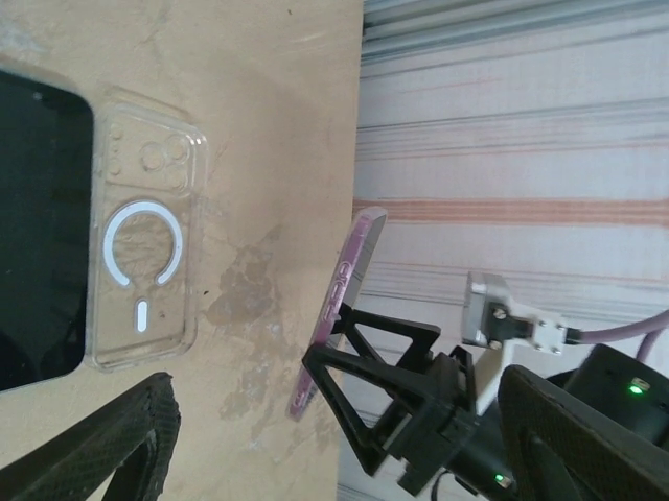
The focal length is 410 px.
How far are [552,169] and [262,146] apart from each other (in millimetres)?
339

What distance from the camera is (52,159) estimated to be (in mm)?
200

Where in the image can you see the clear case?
[141, 262]

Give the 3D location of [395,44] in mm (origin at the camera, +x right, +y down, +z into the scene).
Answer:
(90, -281, 558)

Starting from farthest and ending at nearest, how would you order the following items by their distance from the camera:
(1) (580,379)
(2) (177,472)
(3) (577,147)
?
(3) (577,147)
(2) (177,472)
(1) (580,379)

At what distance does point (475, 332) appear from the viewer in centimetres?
24.2

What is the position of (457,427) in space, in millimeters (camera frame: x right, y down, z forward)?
(70, 99, 224)

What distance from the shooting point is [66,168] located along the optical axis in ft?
0.674

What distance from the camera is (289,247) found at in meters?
0.398

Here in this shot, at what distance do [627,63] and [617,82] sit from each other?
2.2cm

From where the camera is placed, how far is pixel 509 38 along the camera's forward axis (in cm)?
49.4

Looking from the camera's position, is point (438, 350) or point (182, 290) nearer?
point (182, 290)

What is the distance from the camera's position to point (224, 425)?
32.9 centimetres

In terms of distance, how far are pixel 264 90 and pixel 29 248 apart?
0.228 m

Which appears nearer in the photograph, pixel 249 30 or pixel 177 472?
pixel 177 472

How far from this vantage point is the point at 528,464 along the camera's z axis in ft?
0.260

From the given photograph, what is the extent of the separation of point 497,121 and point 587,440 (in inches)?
19.83

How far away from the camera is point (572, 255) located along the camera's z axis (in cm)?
46.3
